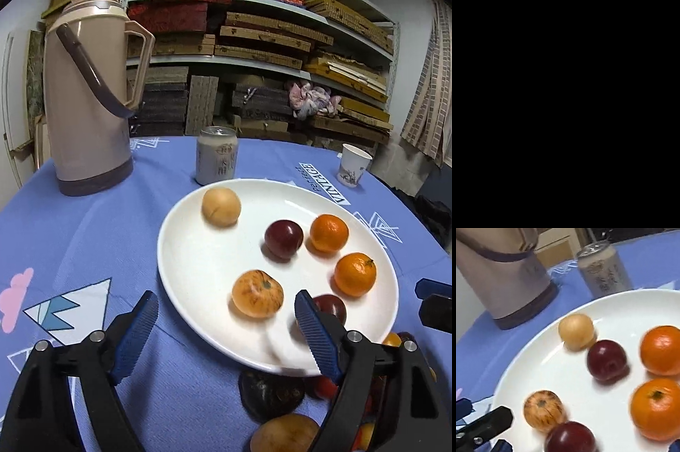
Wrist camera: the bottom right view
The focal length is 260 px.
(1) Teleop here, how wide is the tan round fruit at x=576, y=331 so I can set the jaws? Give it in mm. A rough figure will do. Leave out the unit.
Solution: 43
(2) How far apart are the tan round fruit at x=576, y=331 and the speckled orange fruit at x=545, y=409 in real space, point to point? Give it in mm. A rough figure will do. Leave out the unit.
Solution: 114
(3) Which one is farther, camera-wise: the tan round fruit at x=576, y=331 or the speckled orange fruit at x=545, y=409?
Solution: tan round fruit
